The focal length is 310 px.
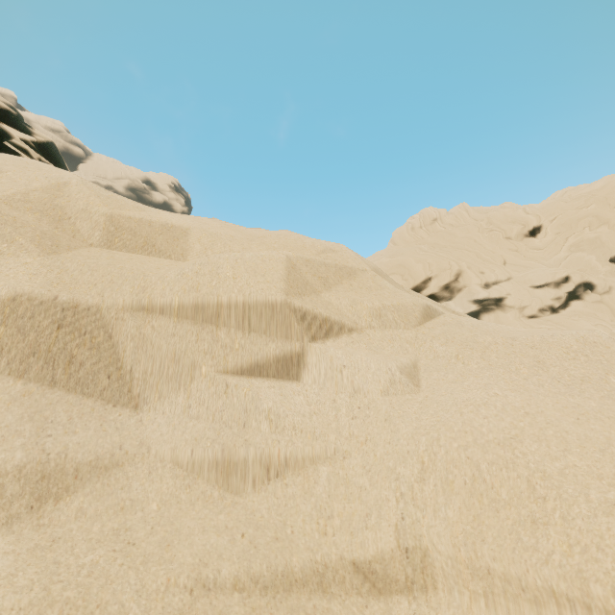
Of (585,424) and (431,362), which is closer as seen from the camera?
(585,424)

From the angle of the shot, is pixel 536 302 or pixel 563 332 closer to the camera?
pixel 563 332

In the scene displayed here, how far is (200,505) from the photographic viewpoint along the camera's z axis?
75 centimetres

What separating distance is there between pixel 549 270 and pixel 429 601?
41.8m

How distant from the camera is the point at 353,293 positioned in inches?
53.8

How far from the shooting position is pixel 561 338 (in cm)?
110

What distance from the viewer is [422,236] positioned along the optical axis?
46.9 meters

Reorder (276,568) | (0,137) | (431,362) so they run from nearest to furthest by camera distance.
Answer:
(276,568) → (431,362) → (0,137)

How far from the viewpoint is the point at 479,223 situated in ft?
145

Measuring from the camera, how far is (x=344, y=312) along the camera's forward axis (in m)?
1.24

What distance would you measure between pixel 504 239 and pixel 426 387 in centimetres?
4881

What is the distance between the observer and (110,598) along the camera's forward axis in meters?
0.55

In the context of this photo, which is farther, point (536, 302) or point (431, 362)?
point (536, 302)

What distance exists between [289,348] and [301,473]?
14.9 inches

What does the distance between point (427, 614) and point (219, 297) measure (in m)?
0.98

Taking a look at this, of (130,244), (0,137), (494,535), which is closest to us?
(494,535)

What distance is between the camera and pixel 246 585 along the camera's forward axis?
2.05ft

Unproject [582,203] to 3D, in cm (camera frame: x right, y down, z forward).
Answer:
(3458, -1310, 3862)

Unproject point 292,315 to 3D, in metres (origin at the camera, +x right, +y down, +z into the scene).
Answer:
(-0.05, 0.03, 1.09)

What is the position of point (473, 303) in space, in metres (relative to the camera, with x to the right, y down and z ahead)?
(17.81, -0.46, 33.03)

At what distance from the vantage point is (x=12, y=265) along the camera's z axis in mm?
1050

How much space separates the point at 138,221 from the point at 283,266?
78cm

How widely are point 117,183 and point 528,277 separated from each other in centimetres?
7986
